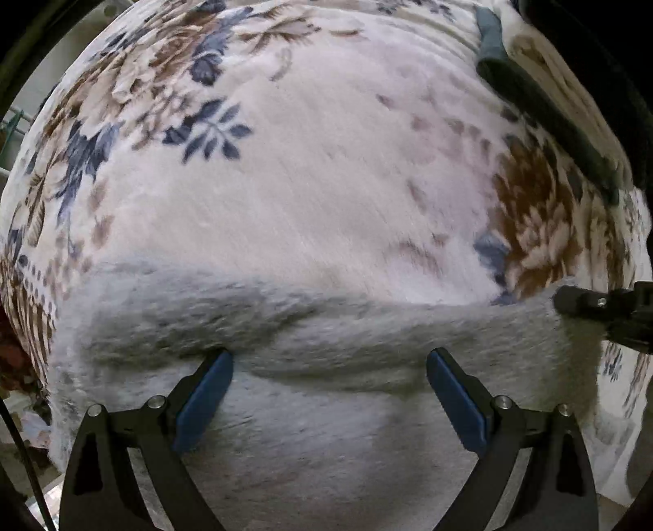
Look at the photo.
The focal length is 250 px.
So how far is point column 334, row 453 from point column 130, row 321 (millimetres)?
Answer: It's about 129 mm.
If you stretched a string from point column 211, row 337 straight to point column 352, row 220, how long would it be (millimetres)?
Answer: Estimated: 99 mm.
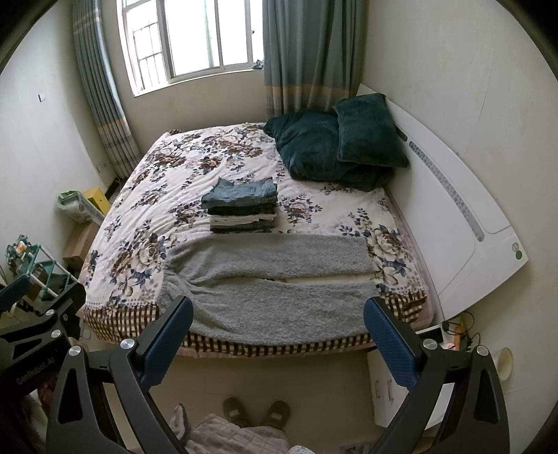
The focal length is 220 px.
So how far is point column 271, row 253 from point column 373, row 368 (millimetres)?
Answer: It's about 823 mm.
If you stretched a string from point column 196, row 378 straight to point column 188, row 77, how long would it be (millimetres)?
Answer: Estimated: 2486 mm.
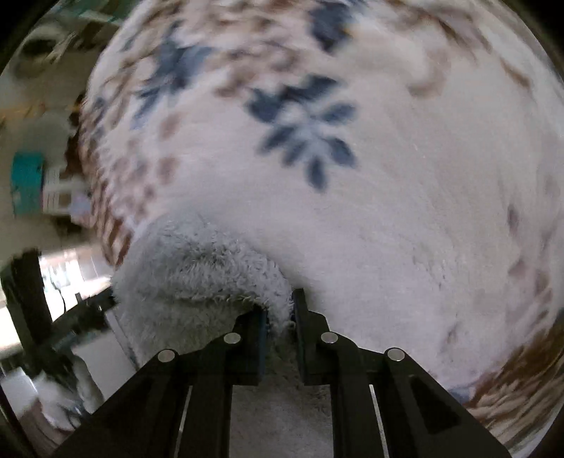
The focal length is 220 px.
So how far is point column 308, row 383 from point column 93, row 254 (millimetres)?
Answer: It's about 383 mm.
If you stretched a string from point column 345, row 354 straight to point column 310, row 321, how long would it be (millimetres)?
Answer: Estimated: 25 mm.
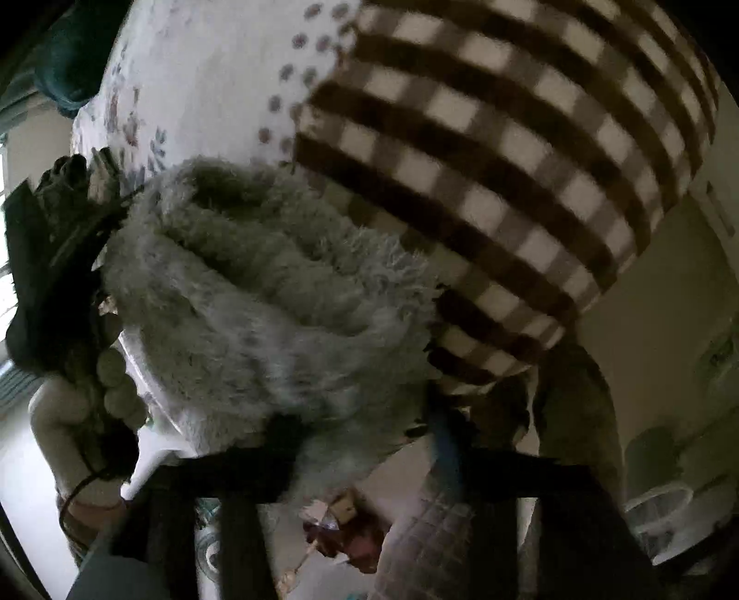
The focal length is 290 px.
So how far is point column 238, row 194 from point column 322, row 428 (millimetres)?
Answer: It's about 105 mm.
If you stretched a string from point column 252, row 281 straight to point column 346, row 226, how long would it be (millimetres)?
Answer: Estimated: 41 mm.
